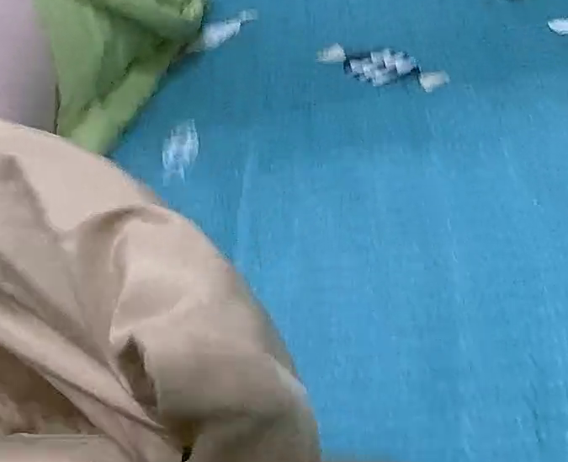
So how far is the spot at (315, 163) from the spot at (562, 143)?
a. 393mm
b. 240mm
b. 240mm

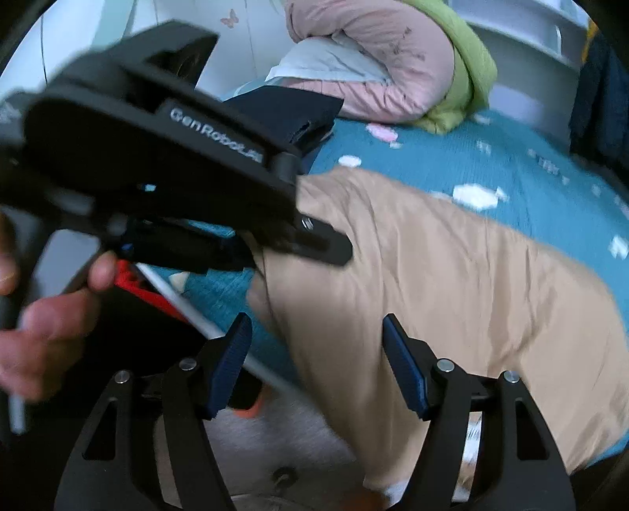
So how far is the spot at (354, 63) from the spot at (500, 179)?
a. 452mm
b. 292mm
a. 452mm

